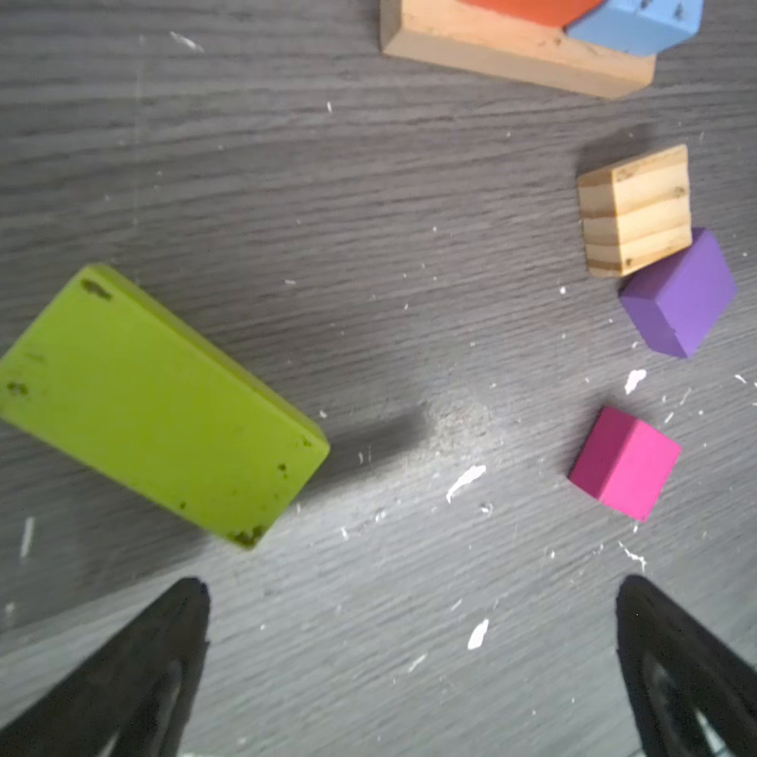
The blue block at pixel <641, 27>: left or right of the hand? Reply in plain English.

To bring the tool in line with the blue block at pixel <641, 27>, nudge it right.

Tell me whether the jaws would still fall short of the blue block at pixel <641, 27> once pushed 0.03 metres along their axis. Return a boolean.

true

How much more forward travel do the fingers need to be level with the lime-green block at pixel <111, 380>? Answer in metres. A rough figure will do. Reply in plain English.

Along the tool axis, the lime-green block at pixel <111, 380> sits beyond the tool tip by 0.01 metres.

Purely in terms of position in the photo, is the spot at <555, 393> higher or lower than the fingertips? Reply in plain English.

The spot at <555, 393> is higher in the photo.

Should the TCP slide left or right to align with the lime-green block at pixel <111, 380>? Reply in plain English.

With the gripper as reference, the lime-green block at pixel <111, 380> sits to the left.

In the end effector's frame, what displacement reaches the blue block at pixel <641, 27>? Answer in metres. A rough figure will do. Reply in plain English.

In the end effector's own frame, reaching the blue block at pixel <641, 27> takes a move of 0.06 metres right, 0.11 metres up and 0.06 metres forward.

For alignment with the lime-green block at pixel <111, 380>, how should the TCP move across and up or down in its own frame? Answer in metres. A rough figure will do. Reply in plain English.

To line the gripper up with the lime-green block at pixel <111, 380> in its own frame, it should move 0.06 metres left and 0.05 metres up.

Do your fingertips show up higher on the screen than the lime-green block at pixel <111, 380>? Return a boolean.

False.

